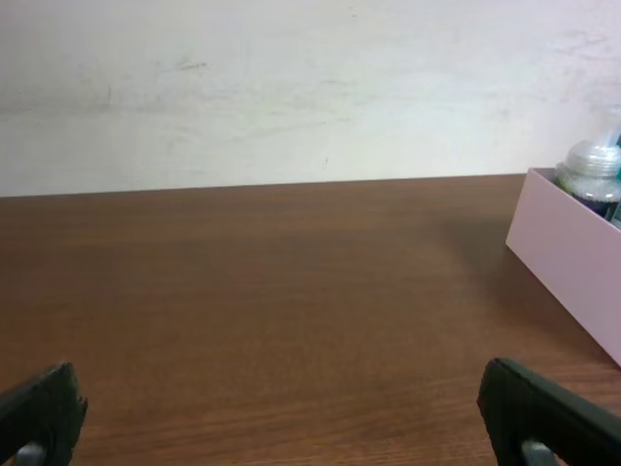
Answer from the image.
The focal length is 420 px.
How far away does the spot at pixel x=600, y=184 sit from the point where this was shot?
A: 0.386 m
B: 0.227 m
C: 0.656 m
A
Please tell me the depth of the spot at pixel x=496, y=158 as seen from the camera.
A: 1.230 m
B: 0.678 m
B
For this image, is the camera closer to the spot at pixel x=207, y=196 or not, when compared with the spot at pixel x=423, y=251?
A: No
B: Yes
A
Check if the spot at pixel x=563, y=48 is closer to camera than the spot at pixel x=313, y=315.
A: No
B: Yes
A
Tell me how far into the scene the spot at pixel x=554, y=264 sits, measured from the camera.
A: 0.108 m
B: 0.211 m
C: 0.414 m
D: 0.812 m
C
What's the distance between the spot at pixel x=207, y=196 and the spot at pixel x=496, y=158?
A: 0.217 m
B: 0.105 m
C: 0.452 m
C
